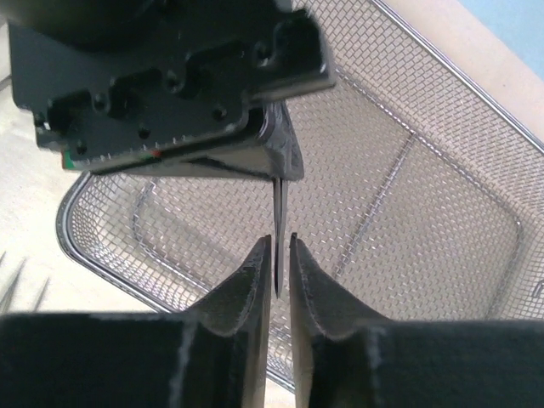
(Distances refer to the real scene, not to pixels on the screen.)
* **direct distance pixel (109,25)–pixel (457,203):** 32.9 cm
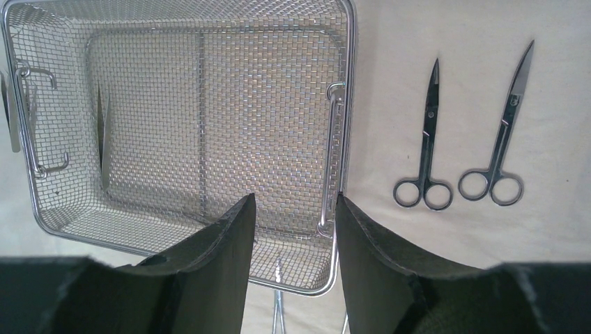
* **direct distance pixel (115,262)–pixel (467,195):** 44.9 cm
